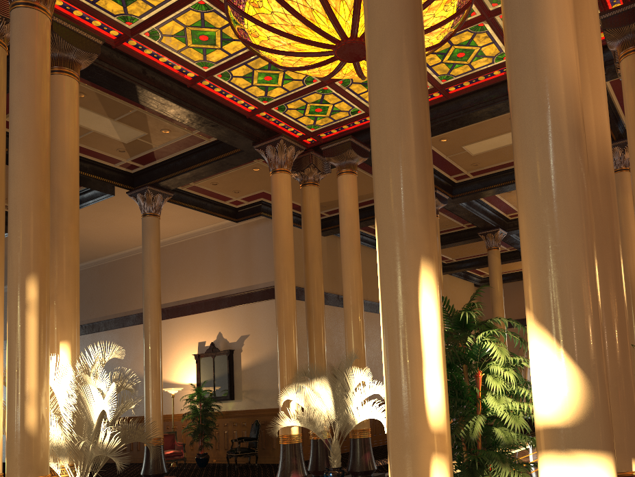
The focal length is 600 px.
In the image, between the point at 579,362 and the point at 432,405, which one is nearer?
the point at 579,362

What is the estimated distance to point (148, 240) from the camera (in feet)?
40.3

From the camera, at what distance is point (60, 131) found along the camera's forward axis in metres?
7.23

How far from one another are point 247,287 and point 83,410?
9.44 meters

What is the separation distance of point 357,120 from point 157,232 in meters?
4.71

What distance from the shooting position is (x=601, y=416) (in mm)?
2528

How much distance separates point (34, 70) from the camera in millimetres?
6163

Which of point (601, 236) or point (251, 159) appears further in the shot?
point (251, 159)

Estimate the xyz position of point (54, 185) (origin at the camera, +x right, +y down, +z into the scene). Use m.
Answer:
(-2.94, -0.56, 7.06)

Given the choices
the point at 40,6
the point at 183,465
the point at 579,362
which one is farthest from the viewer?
the point at 183,465

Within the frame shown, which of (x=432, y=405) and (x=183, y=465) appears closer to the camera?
(x=432, y=405)

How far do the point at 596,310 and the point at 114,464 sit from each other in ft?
55.6

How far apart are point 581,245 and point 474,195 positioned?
11.4 meters

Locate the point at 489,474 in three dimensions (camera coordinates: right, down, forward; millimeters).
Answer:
(1071, 1430, 3411)

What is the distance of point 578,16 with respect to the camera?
3.81 metres

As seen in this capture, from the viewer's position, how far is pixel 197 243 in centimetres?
1678

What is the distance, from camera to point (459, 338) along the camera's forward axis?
11.7ft

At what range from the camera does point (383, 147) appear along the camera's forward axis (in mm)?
3441

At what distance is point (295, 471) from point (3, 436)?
53.9ft

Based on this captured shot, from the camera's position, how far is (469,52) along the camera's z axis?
8831mm

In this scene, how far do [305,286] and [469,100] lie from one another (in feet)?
13.5

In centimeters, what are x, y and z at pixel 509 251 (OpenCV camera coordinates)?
(670, 45, 2051)

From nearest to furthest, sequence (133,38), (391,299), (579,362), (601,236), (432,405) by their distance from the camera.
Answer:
1. (579,362)
2. (432,405)
3. (391,299)
4. (601,236)
5. (133,38)
